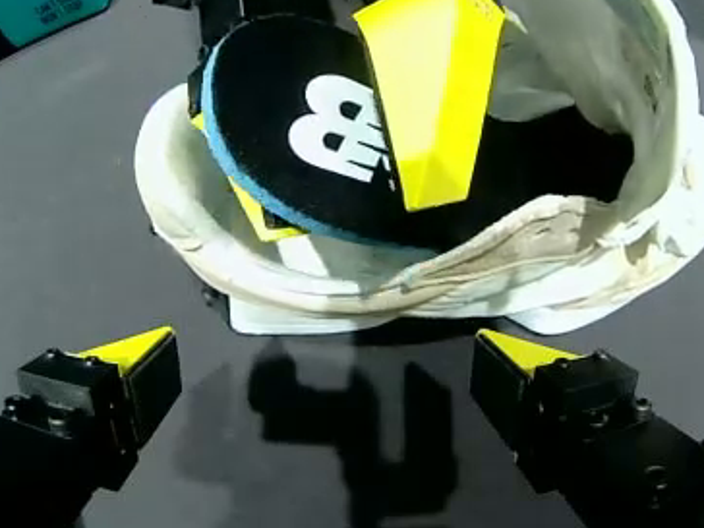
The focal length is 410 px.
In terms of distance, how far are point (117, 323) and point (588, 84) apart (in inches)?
9.98

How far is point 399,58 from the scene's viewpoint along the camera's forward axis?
7.1 cm

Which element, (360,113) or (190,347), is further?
(190,347)

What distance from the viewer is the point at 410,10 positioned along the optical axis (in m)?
0.068

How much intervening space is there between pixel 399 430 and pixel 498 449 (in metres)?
0.051

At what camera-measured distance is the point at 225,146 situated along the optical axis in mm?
76

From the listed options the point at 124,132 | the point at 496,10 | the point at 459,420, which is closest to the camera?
the point at 496,10

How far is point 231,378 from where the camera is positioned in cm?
19.8

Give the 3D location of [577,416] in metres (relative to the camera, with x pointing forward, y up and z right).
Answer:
(0.063, -0.029, 0.040)

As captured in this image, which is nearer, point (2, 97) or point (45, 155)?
point (45, 155)

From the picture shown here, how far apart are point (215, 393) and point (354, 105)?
16.3cm

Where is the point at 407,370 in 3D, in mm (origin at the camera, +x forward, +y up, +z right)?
(194, -52, 26)

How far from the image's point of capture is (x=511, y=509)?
0.567ft

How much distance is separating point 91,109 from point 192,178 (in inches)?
8.59

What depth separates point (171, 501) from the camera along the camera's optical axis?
18.2 cm

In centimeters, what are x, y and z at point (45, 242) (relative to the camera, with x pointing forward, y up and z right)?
(22.1, 0.4, -20.6)

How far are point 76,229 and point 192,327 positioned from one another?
109 mm

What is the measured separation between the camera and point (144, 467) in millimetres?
187

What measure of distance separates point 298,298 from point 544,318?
0.121 meters

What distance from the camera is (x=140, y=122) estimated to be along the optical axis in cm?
23.6

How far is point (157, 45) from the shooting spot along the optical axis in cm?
25.2

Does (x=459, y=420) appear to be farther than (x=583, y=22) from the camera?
Yes

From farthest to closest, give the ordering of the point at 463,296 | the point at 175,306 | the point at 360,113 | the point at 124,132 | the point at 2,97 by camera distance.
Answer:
1. the point at 2,97
2. the point at 124,132
3. the point at 175,306
4. the point at 463,296
5. the point at 360,113
